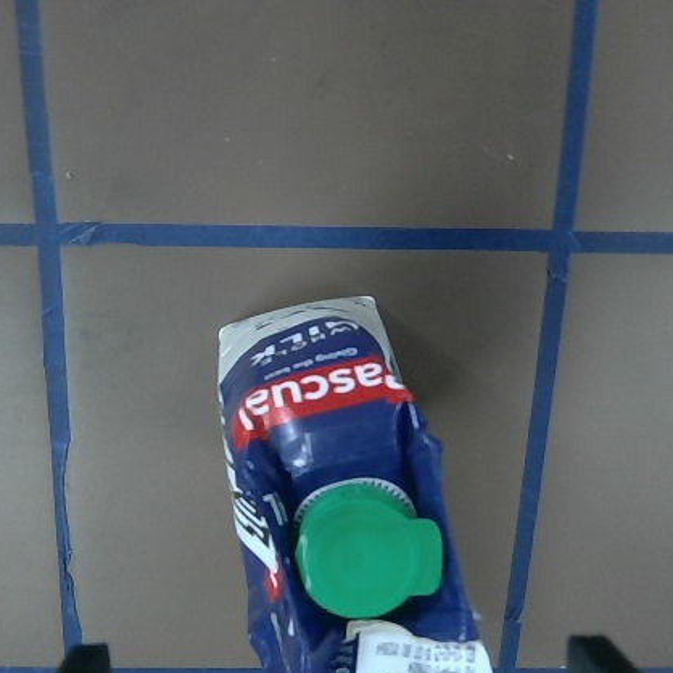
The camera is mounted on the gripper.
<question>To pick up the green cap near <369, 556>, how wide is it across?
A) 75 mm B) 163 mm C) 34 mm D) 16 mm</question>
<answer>C</answer>
